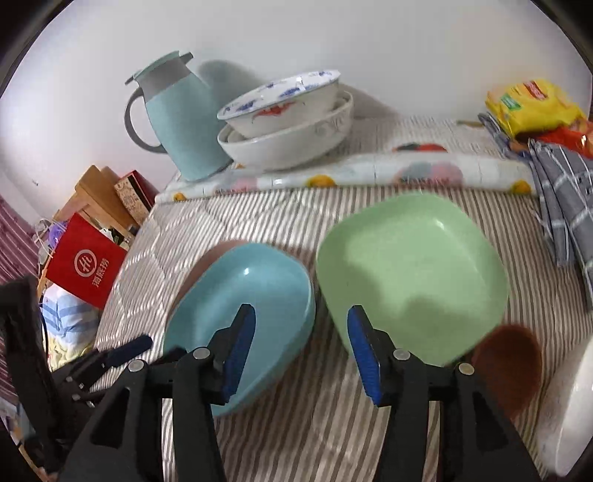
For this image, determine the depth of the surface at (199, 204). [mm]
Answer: 338
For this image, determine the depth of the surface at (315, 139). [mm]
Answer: 230
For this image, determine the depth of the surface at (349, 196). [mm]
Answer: 249
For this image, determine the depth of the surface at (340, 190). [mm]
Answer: 257
